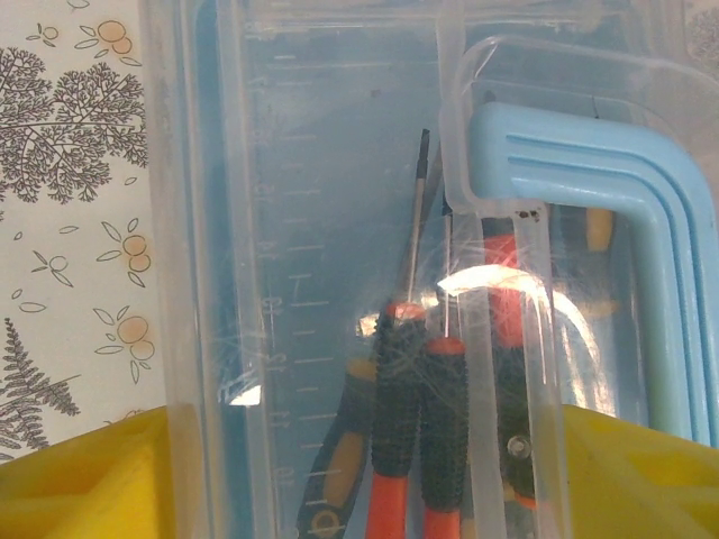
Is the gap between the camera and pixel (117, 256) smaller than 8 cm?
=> no
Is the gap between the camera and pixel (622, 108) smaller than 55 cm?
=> yes
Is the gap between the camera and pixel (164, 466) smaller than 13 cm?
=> yes
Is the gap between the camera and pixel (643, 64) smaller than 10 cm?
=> no
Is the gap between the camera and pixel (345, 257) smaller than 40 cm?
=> yes
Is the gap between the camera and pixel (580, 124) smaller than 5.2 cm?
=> no
